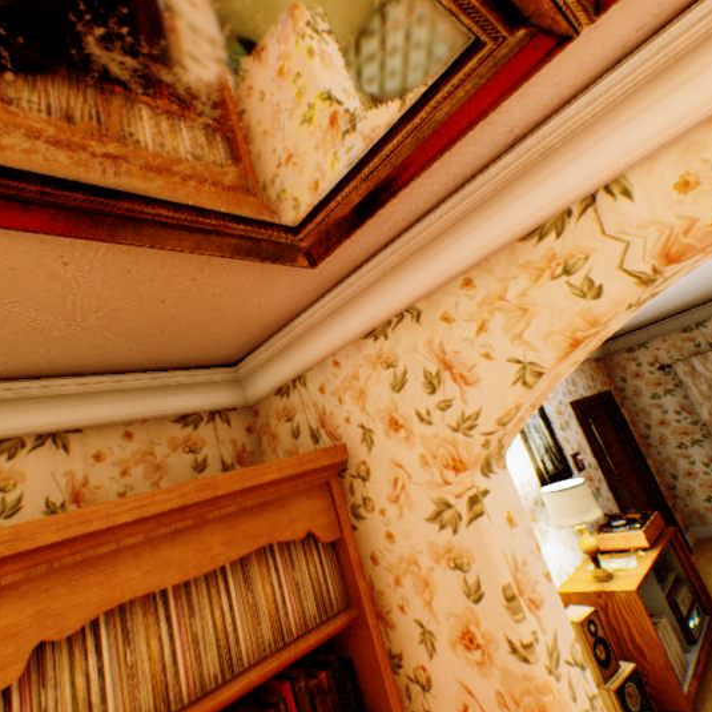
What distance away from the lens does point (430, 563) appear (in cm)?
174

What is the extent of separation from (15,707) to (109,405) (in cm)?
120

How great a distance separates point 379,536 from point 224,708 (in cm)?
85

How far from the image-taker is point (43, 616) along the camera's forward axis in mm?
1128

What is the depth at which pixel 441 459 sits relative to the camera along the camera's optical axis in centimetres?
168

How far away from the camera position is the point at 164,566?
1358 millimetres

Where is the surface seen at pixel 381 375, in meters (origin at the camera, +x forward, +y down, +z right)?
(1.87, 0.08, 0.11)

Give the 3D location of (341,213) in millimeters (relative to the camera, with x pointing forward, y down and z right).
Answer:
(1319, -453, -49)

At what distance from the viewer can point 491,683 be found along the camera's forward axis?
1580 millimetres

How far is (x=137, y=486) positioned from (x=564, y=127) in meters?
2.25

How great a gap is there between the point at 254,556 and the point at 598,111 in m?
1.82

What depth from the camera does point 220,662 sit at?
1.43 m

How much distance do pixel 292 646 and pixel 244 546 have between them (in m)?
0.38

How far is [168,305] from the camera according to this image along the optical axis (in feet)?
5.24

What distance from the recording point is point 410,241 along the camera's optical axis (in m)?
1.58

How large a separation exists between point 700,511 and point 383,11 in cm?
853

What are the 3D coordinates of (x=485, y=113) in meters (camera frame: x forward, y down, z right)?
(1.03, -0.60, 0.32)

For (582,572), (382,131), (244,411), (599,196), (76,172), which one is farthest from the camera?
(582,572)

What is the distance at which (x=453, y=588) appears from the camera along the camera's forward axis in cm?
167

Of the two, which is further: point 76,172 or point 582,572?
point 582,572

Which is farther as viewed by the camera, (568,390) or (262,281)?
(568,390)

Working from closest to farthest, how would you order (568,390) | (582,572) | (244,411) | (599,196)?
(599,196)
(244,411)
(582,572)
(568,390)

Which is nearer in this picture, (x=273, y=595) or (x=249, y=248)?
(x=249, y=248)
